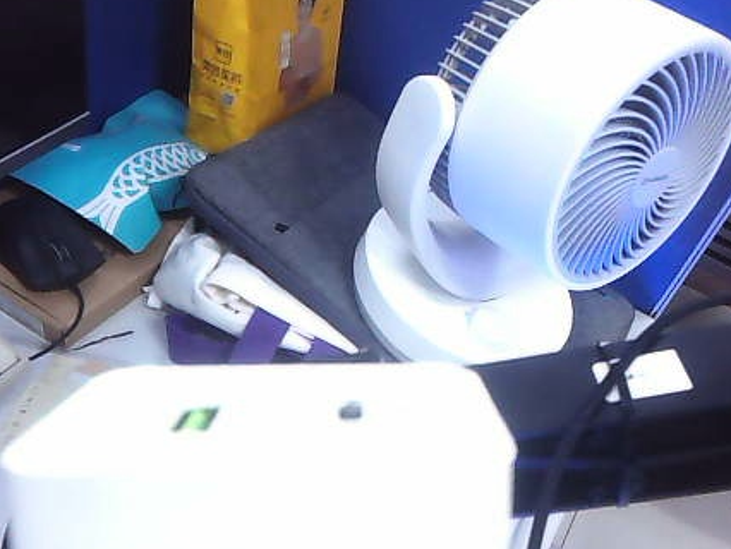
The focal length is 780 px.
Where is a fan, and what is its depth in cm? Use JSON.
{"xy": [567, 136], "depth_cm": 47.7}
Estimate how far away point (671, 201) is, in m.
0.59
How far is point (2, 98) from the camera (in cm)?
52.8
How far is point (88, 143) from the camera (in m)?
0.76
